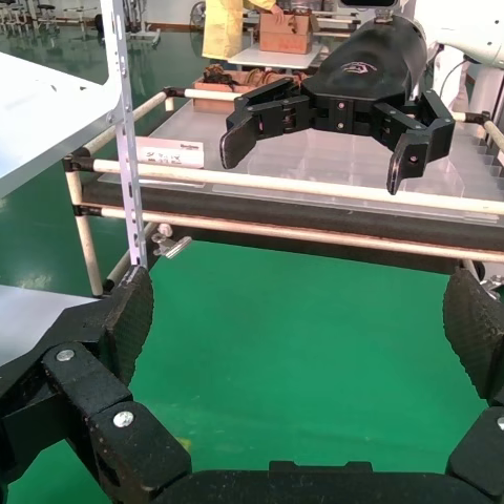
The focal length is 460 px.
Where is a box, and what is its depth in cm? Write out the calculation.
Location: (286, 37)
Endpoints: (260, 32), (311, 34)
Span in pixels = √((311 − 260)² + (34 − 32)²) = 51 px
Physical span ≈ 38.3 cm
Depth = focal length × physical span / span in pixels = 460 × 38.3 / 51 = 345.5 cm
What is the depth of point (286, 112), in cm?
31.2
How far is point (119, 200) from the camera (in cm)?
106.9
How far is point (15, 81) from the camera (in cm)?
62.2
